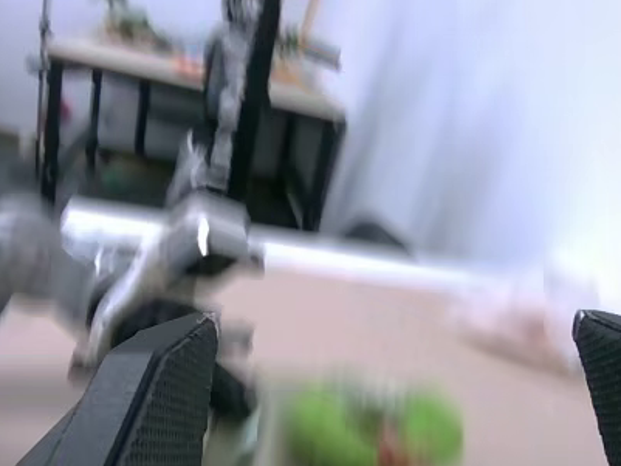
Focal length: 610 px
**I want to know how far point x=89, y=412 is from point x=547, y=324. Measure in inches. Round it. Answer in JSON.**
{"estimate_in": 29}

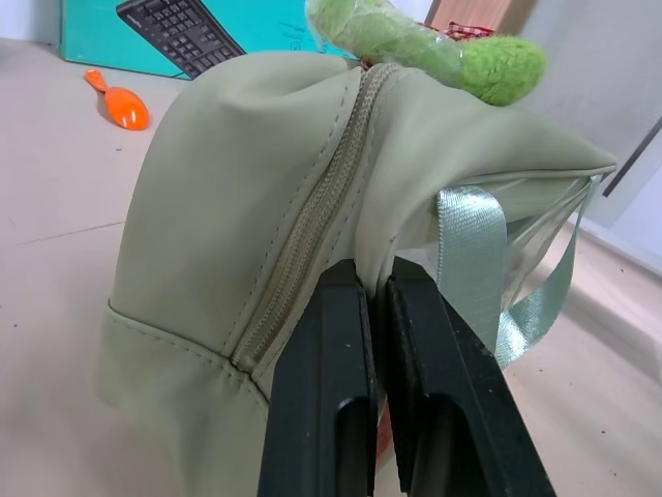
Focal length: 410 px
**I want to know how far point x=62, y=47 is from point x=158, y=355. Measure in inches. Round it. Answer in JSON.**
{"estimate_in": 22}

